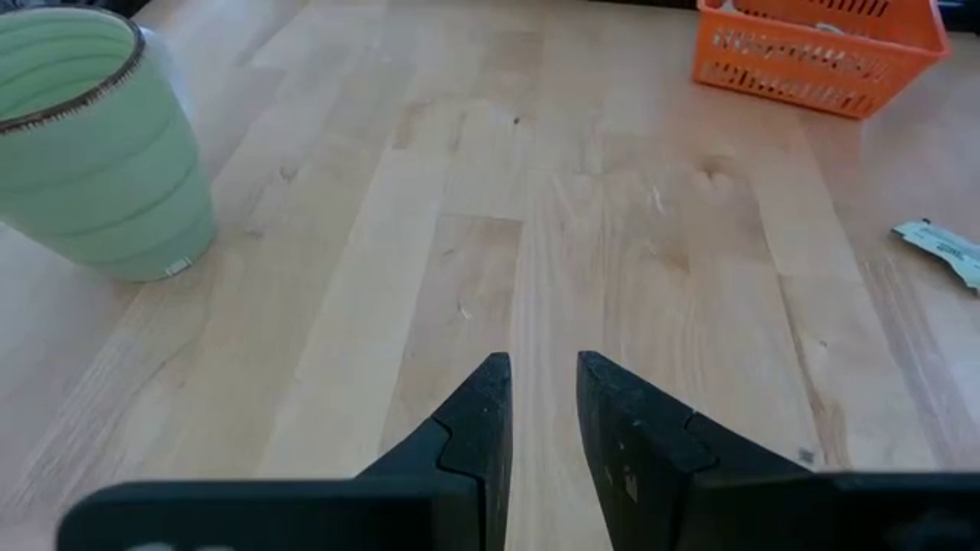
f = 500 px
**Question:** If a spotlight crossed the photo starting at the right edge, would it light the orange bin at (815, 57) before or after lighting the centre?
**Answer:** before

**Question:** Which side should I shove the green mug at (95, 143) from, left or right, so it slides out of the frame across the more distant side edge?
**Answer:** left

